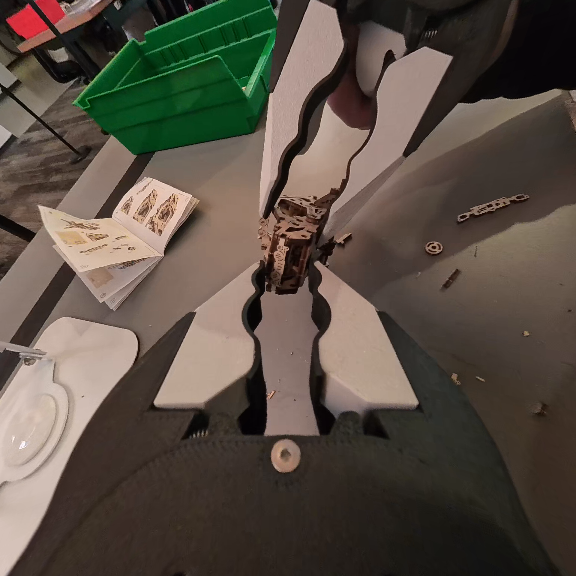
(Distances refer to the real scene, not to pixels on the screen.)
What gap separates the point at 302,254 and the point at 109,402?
0.328 ft

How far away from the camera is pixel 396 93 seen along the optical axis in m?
0.11

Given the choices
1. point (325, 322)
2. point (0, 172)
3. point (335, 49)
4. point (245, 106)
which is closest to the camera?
point (325, 322)

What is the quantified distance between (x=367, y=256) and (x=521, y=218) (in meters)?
0.13

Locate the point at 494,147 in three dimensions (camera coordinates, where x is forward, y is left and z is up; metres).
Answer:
(0.238, -0.204, 0.138)

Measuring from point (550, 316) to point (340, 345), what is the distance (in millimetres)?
185

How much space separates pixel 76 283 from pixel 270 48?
46.3 centimetres

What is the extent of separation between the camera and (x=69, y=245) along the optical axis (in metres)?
0.29

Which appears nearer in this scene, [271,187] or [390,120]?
[390,120]

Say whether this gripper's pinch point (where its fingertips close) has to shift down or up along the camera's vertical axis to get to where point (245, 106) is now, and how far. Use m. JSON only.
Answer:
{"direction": "up", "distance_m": 0.239}

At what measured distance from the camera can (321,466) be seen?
0.156 ft

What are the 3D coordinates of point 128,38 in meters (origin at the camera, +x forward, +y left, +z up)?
(2.047, 1.348, 2.113)

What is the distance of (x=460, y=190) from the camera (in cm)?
23.0

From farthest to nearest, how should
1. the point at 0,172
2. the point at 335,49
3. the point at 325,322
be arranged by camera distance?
the point at 0,172 → the point at 335,49 → the point at 325,322

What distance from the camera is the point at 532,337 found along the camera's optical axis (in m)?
0.16

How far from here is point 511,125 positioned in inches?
9.60

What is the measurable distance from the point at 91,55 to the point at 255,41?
224.9cm

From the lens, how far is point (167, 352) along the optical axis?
0.08 metres

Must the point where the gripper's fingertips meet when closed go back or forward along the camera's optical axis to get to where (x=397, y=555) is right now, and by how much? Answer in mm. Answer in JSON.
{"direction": "back", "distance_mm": 114}

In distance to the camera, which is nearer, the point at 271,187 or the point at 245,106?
the point at 271,187

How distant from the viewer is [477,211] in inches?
8.32

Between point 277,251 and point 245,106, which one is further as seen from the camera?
point 245,106

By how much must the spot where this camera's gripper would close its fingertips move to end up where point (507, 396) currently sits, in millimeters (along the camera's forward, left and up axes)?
(3, -140, -85)

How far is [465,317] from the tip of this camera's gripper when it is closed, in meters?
0.14

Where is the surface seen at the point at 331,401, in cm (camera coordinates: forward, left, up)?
(7.0, -1.3, -3.3)

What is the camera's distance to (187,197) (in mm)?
312

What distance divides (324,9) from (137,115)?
40.1cm
